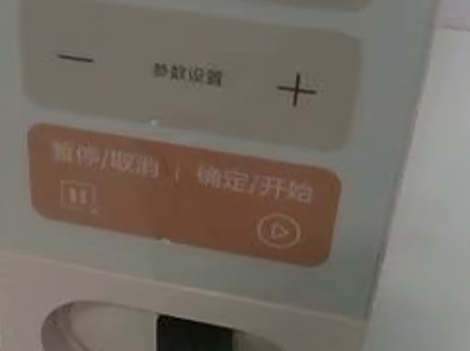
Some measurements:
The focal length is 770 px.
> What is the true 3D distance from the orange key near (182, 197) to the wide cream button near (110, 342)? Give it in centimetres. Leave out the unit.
5.6
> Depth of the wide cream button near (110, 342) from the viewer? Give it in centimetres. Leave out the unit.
18.0
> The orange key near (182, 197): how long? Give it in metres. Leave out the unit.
0.059
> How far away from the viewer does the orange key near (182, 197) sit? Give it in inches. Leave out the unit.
5.7
